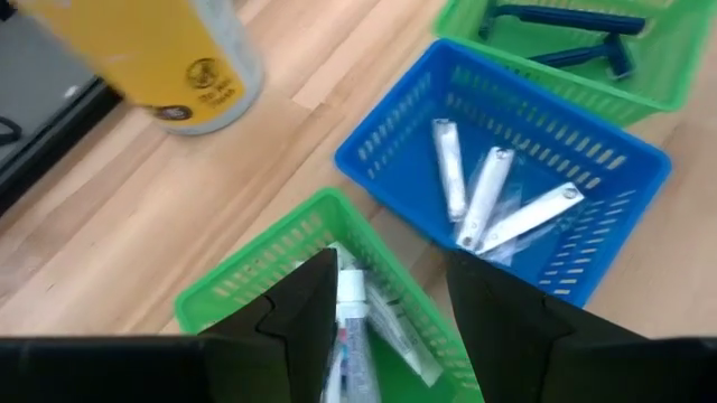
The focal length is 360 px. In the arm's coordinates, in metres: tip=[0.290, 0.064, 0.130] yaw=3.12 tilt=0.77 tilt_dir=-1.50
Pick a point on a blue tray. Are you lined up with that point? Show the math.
Blue tray: pixel (504, 168)
Spot straight below the gripper: (397, 315)
Gap right in the image ≈ 0.077 m
Gap up in the image ≈ 0.096 m
Image right, in the arm's axes = (cos(yaw), sin(yaw)) = (cos(3.12), sin(3.12)) = (-1.000, 0.022)
Image up, in the arm's axes = (-sin(yaw), cos(yaw)) = (-0.022, -1.000)
Move = gap right · image right + gap up · image up = 0.077 · (-1.000, 0.022) + 0.096 · (-0.022, -1.000) = (-0.079, -0.094) m
Goal = tip + move = (0.290, 0.064) + (-0.079, -0.094) = (0.211, -0.030) m
Length of the move = √((-0.079)² + (-0.094)²) = 0.123 m
Lined up (within 0.02 m)? 0.123 ≥ 0.02, so no
